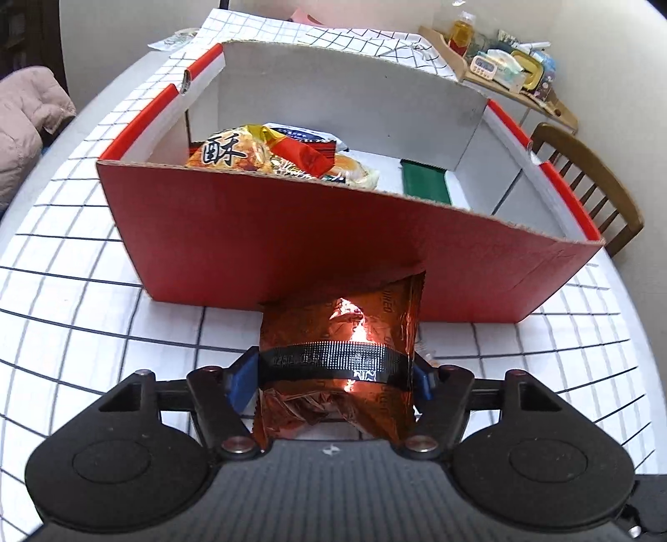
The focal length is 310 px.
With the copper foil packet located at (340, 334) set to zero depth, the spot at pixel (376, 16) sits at 61.4 cm.
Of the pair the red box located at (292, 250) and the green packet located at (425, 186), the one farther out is the green packet.
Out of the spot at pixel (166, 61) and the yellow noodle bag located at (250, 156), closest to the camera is the yellow noodle bag located at (250, 156).
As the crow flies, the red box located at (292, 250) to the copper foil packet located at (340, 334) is 4.1 cm.
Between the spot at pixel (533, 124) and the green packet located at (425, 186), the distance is 86.1 cm.
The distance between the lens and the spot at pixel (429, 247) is 13.1 cm.
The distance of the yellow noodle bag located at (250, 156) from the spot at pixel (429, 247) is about 9.2 cm.
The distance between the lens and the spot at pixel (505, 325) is 22.0 cm.
